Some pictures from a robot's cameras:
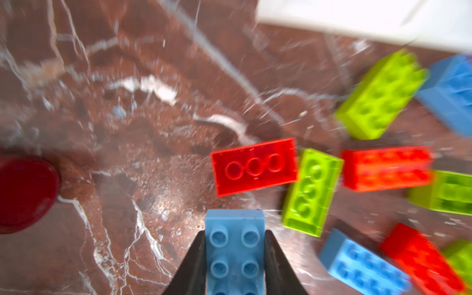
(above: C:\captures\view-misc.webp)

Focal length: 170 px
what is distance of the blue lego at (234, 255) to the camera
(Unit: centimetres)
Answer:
8cm
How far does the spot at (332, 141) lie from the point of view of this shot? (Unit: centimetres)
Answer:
15cm
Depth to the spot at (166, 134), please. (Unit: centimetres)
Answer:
14cm
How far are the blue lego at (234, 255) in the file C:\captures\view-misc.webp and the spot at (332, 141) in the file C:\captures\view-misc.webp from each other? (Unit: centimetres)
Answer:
13cm
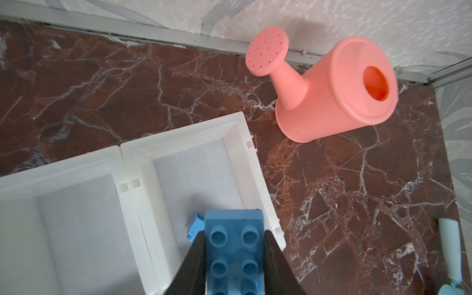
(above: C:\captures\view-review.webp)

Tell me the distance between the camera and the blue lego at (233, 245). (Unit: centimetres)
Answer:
8cm
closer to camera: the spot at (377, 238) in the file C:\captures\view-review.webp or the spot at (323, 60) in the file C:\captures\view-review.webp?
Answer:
the spot at (323, 60) in the file C:\captures\view-review.webp
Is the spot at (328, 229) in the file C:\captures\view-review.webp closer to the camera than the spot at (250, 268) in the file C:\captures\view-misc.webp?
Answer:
no
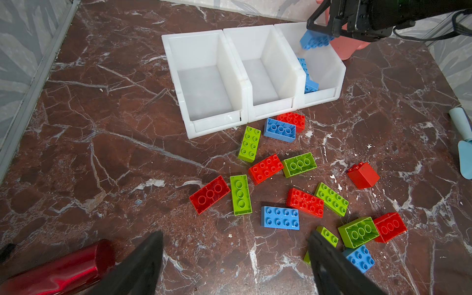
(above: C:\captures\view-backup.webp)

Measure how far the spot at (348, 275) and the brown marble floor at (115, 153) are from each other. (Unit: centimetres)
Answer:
35cm
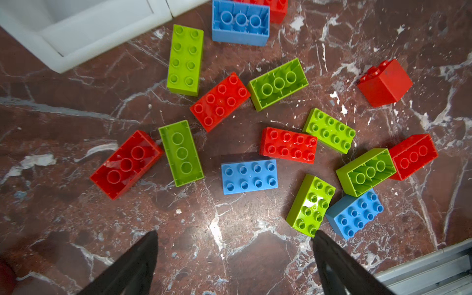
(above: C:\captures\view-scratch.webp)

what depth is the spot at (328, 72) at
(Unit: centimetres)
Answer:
22cm
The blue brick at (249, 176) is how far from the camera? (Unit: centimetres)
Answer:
19cm
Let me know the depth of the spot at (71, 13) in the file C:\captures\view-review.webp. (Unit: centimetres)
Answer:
23cm
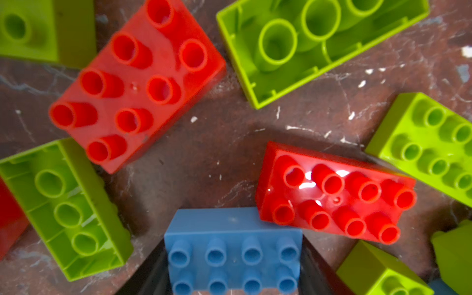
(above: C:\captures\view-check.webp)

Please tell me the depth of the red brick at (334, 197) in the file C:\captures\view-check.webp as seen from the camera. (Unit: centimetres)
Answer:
7cm
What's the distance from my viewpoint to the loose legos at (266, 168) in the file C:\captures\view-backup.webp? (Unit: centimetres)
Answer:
32cm
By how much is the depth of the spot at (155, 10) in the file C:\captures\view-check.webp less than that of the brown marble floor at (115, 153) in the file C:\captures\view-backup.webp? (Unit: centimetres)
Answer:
24cm
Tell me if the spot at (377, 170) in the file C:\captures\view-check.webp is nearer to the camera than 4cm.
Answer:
no
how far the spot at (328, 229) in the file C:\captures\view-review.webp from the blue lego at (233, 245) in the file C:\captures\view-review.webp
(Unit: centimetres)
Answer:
26cm
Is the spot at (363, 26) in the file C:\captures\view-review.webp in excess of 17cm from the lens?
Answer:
yes
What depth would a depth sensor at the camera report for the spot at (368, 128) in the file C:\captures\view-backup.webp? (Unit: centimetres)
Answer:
42cm
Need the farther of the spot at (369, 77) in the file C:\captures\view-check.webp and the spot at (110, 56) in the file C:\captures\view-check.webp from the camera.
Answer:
the spot at (369, 77) in the file C:\captures\view-check.webp
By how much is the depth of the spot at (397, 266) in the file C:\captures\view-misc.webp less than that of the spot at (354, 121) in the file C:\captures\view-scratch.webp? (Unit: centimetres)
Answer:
7cm
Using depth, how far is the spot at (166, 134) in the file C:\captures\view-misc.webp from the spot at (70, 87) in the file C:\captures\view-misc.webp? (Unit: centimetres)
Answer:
8cm
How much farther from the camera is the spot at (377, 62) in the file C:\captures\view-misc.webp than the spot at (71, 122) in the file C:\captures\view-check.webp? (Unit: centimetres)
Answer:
9cm
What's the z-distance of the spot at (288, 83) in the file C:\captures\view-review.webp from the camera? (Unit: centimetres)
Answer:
19cm
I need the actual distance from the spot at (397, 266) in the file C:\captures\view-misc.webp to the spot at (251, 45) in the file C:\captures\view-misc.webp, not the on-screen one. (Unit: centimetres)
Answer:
24cm
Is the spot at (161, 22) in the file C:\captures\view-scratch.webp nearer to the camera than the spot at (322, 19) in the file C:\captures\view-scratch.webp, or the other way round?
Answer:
the spot at (161, 22) in the file C:\captures\view-scratch.webp
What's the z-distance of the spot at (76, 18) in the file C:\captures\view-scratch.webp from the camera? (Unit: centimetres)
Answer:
14cm
